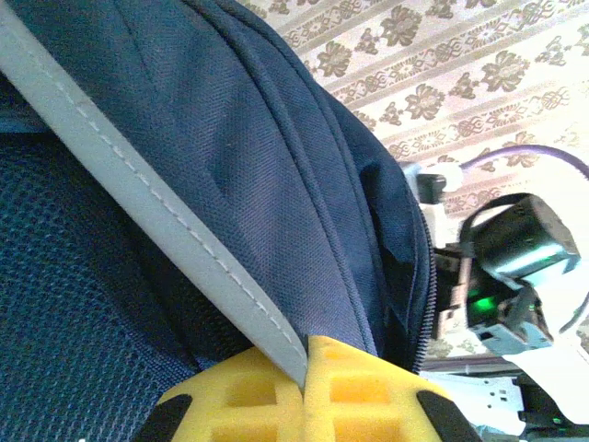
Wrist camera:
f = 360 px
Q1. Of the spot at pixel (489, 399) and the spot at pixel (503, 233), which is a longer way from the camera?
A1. The spot at pixel (489, 399)

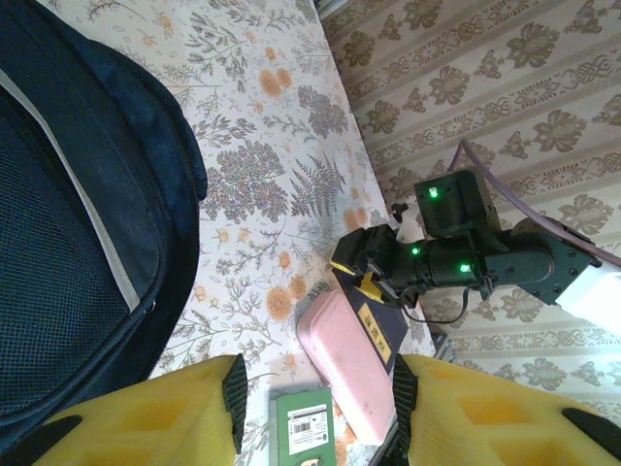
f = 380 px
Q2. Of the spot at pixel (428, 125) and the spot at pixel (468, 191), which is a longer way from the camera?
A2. The spot at pixel (428, 125)

